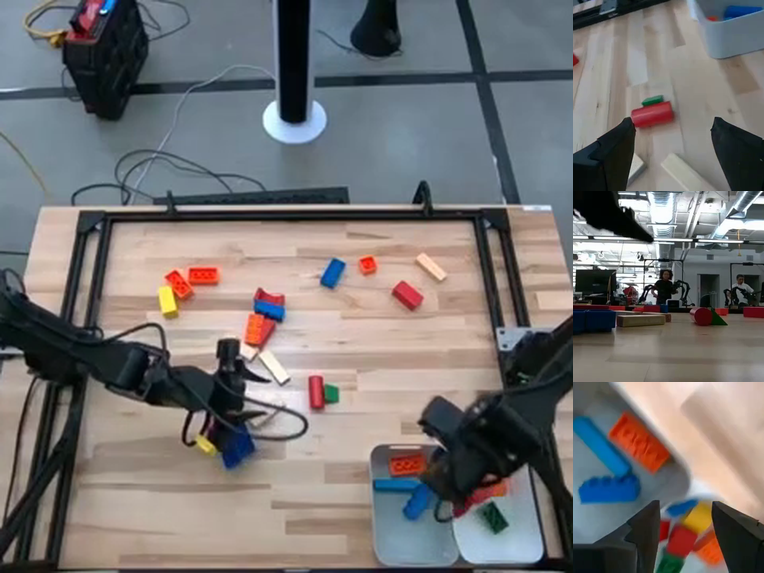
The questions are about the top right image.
The gripper must shift which way to line up with the red round block at 651,114, left or right? left
How far must you still advance to be level with the red round block at 651,114? In cm, please. 13.7
